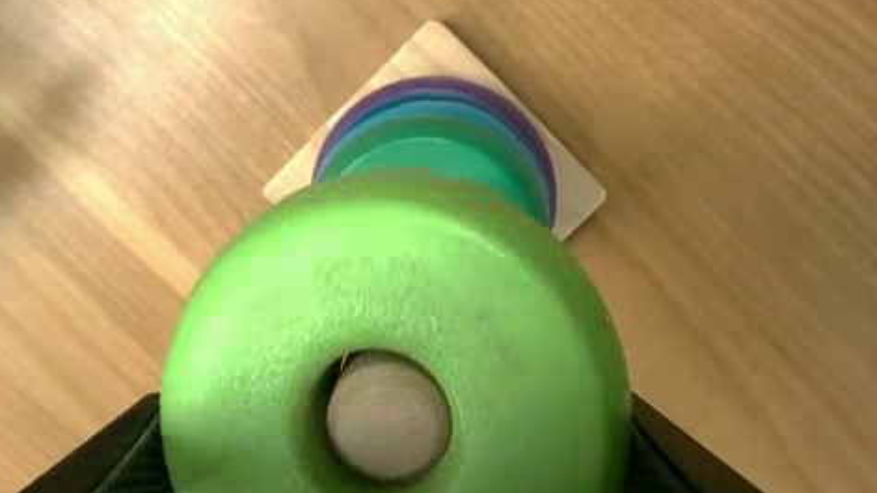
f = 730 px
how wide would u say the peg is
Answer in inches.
About 0.6 in.

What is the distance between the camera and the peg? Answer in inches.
About 3.3 in.

